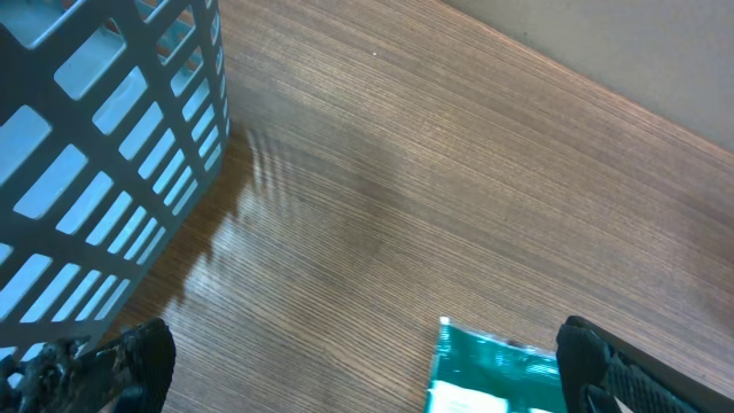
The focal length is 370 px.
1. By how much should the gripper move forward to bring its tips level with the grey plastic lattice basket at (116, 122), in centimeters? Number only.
7.4
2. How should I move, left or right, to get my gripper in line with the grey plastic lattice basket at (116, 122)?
left
